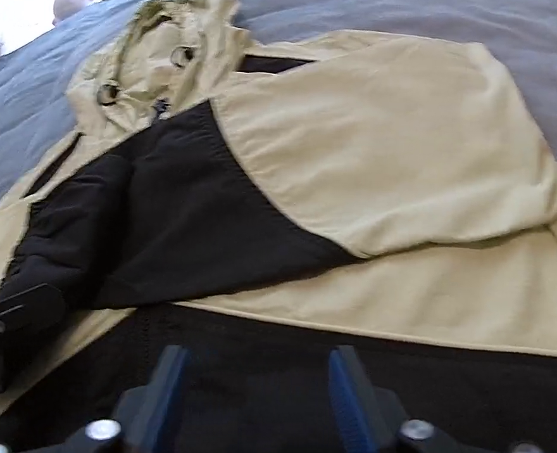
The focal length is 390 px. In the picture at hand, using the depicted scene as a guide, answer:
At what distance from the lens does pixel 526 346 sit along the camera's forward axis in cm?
14.5

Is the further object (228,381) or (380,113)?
(380,113)

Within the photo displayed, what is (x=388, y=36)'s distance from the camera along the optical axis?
343 mm

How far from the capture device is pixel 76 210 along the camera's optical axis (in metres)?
0.258

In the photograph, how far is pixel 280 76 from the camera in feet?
1.076

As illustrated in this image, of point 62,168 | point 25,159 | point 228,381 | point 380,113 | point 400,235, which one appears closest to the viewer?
point 228,381

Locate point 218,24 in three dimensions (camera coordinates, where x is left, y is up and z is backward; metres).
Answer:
(0.068, 0.241, -0.410)

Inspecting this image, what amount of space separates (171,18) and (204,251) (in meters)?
0.459

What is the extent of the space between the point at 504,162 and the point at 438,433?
0.635ft

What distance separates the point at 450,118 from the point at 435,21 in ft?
0.619

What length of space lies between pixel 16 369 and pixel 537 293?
315 millimetres

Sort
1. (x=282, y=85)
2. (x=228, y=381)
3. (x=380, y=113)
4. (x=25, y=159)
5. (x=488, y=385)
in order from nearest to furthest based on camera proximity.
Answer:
(x=488, y=385), (x=228, y=381), (x=380, y=113), (x=282, y=85), (x=25, y=159)

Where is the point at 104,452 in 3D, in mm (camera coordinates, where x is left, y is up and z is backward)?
(35, -45, -63)

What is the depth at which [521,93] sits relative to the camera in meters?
0.261

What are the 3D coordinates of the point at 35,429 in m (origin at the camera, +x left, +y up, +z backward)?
(0.152, -0.125, -0.182)

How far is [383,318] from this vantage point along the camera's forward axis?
0.580 ft

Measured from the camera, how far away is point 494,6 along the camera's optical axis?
0.353 metres

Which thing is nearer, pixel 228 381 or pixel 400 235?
pixel 228 381

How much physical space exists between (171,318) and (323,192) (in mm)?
121

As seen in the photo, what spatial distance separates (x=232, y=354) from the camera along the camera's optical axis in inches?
7.40

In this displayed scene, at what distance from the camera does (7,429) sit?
7.21 inches

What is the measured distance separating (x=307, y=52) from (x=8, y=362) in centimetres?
36.7

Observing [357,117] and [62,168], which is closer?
[357,117]
